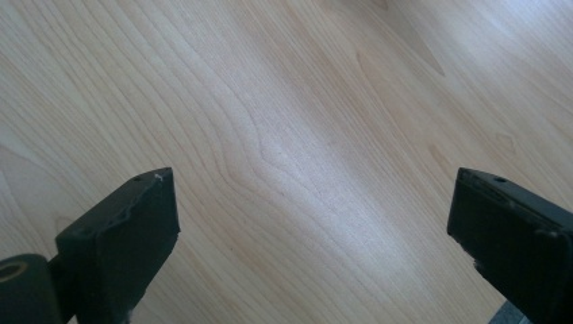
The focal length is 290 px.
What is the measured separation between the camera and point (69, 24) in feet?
0.645

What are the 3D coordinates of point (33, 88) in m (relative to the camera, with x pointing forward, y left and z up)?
(0.186, 0.161, 0.047)

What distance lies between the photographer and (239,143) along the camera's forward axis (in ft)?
0.658

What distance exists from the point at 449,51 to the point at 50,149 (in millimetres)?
301

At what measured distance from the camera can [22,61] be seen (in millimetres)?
188

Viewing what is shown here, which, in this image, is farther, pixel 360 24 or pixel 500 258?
pixel 360 24

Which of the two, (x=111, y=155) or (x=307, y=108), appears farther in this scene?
(x=307, y=108)

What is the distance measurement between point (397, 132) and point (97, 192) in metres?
0.209

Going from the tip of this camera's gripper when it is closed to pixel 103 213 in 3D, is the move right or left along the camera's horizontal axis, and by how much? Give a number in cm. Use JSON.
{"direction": "left", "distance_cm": 4.9}

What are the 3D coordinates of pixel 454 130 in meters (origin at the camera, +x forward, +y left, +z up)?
(0.230, -0.133, 0.025)

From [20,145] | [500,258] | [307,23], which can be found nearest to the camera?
[500,258]

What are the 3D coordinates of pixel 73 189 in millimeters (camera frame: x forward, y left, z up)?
(179, 131, -17)

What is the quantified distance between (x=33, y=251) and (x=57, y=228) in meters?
0.017

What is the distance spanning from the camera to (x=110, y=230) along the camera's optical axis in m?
0.061

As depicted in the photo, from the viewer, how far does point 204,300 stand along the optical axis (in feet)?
0.591

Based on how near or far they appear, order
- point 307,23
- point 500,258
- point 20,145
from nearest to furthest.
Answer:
point 500,258 → point 20,145 → point 307,23

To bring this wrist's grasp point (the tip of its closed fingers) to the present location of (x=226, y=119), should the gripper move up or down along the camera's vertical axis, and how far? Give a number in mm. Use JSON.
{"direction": "up", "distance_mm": 36}

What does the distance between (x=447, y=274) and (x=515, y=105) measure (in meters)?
0.153

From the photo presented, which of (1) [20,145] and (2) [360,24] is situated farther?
(2) [360,24]

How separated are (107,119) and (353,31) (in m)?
0.190

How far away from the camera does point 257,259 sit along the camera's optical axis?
189 millimetres

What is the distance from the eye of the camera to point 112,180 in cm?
18.4

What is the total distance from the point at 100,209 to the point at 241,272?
13.5cm

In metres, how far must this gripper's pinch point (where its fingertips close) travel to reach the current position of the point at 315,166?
0.095

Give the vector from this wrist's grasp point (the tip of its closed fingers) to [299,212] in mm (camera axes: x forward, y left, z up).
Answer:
(86, 0, -28)

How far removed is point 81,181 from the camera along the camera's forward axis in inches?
7.12

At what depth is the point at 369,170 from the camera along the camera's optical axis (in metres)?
0.212
